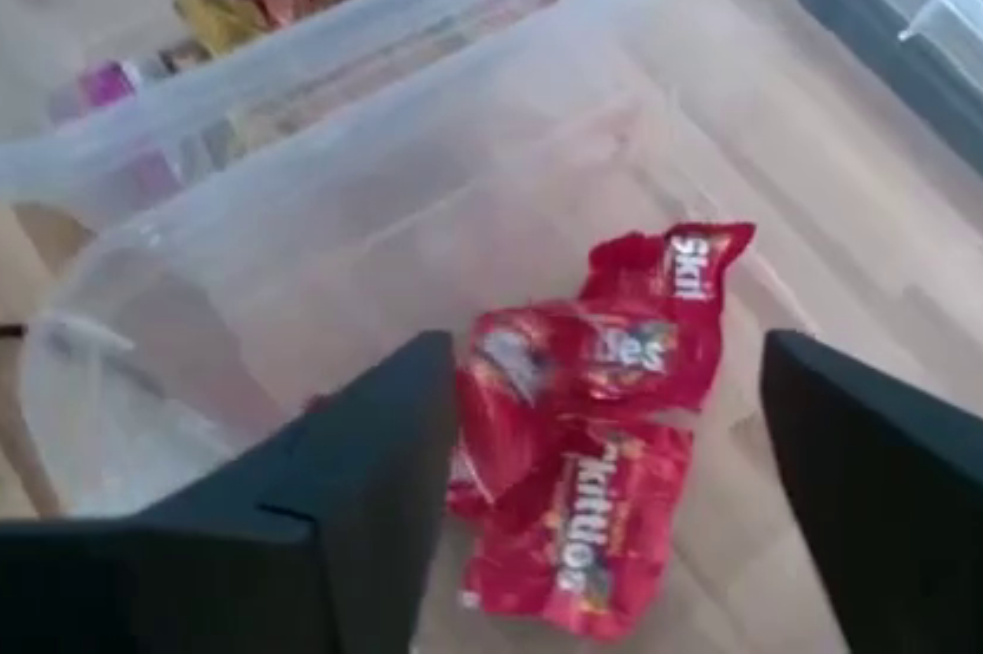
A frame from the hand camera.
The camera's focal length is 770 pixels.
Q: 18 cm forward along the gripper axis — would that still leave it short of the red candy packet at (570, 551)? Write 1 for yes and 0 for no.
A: 0
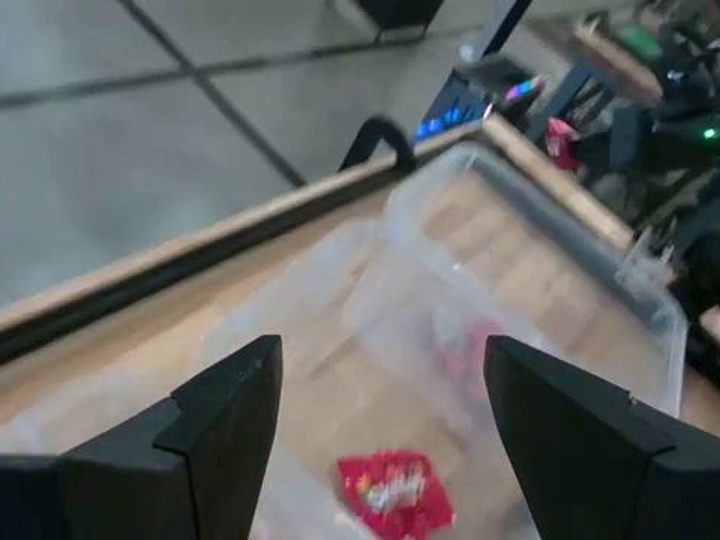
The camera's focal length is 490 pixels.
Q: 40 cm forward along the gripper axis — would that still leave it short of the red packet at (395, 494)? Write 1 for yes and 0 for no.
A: 0
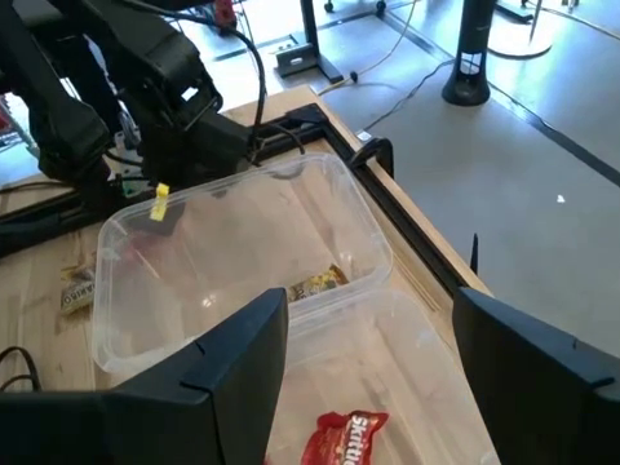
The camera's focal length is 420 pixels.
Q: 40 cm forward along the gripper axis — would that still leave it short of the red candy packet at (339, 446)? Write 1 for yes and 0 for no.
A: 0
